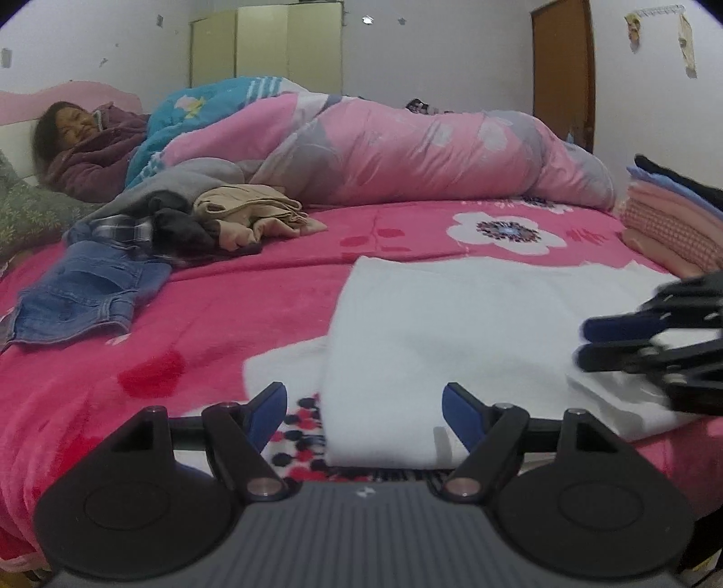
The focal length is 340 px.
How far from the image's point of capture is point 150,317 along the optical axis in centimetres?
29.1

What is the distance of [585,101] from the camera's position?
154.9cm

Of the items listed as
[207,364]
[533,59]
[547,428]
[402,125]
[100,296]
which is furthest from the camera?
[533,59]

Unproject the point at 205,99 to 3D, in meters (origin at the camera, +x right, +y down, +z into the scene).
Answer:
(-0.415, -0.553, 0.691)

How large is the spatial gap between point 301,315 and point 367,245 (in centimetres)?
24.6

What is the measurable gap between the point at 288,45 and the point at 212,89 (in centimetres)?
147.7

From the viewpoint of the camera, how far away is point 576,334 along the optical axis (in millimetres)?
239

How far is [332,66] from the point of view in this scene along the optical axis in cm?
180.8

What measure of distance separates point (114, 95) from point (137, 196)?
1182 millimetres

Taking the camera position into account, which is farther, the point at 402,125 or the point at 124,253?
the point at 402,125

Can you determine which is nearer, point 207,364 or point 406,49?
point 207,364

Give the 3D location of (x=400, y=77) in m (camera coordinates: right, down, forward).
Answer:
(0.291, -1.812, 2.175)

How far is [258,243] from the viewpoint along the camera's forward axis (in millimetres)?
490

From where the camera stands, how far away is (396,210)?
0.675 meters

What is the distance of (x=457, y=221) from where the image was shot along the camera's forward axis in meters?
0.624

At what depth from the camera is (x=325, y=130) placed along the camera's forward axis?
0.627m

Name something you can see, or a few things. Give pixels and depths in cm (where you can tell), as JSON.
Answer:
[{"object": "pink quilt", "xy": [407, 154], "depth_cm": 67.2}, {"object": "beige garment", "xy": [253, 213], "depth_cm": 50.8}, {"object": "bed", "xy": [217, 317], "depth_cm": 29.0}, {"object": "dark garment", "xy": [181, 226], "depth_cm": 41.1}, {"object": "person", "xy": [82, 149]}, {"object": "folded white cloth", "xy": [452, 344], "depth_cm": 22.9}]

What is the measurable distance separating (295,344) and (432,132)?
2.184ft
